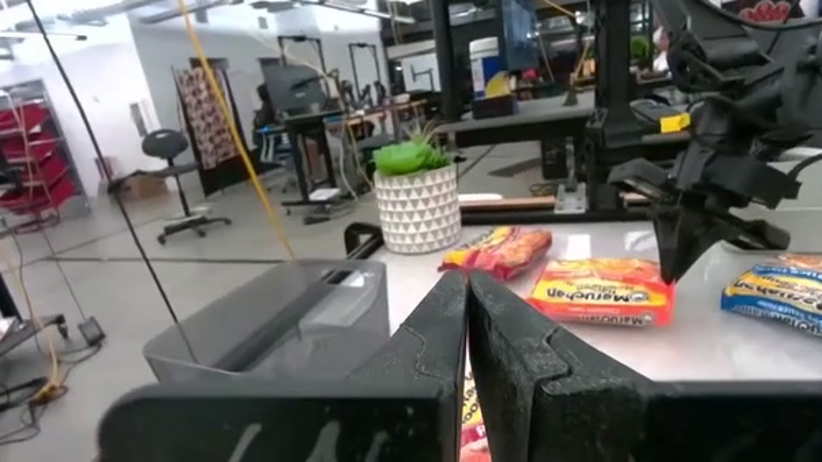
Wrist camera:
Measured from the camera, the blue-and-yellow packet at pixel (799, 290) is 38.7 centimetres away.
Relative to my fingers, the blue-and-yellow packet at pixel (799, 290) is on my right.
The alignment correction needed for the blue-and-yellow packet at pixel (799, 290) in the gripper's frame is 31.7 centimetres right and 13.5 centimetres down.
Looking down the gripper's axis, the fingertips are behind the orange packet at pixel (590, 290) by 29.5 centimetres.
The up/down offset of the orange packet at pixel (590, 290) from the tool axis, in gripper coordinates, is 16.1 centimetres down.
